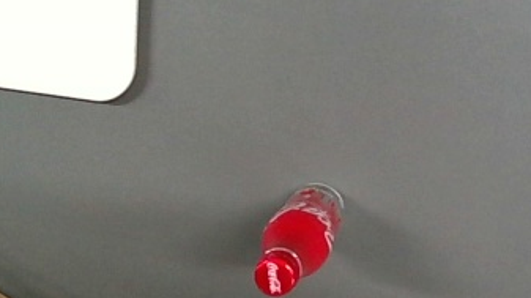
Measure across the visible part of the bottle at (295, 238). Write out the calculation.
Real size: about 5.0 cm
Endpoints: (273, 218), (324, 263)
Size in pixels = sqrt((324 - 273)^2 + (263 - 218)^2) = 68 px
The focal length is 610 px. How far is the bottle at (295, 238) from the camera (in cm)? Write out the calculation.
Depth = focal length * real size / size in pixels = 610 * 5.0 / 68 = 44.9 cm
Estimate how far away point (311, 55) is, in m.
0.538
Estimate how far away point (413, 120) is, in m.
0.546
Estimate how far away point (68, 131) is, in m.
0.570
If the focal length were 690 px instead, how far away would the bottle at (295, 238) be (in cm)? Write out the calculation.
Depth = focal length * real size / size in pixels = 690 * 5.0 / 68 = 50.7 cm
